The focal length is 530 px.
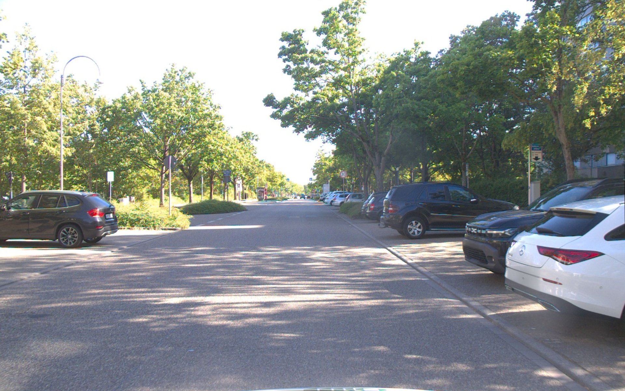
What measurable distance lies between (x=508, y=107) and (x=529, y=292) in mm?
31556

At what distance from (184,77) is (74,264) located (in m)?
32.8

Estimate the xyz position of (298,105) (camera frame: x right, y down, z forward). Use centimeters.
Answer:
(-131, -553, 3501)

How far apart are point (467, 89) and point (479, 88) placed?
312 centimetres

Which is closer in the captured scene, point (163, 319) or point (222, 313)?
point (163, 319)

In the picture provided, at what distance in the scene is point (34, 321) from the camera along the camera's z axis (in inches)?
248

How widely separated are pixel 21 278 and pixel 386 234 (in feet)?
39.6

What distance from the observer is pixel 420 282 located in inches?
358

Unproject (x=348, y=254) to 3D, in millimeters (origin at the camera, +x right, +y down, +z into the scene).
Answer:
(771, 1477, 12998)

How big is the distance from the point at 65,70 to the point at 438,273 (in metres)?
23.5

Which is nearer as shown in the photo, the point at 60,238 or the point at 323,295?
the point at 323,295

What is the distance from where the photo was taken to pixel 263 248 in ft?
47.4

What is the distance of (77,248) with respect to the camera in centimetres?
1444

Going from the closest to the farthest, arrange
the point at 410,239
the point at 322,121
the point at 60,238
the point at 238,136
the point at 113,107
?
the point at 60,238 < the point at 410,239 < the point at 322,121 < the point at 113,107 < the point at 238,136

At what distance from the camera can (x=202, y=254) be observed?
1289cm

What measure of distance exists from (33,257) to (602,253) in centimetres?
1199

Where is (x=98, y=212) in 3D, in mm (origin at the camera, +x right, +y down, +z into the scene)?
(-6199, 554, 14835)

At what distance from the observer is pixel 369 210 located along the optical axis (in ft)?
87.1

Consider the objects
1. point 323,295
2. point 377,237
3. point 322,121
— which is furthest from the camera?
point 322,121

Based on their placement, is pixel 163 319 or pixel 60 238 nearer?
pixel 163 319

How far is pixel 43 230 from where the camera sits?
14554 mm

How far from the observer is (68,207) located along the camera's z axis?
48.2ft

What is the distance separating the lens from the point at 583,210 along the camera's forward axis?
17.8 feet
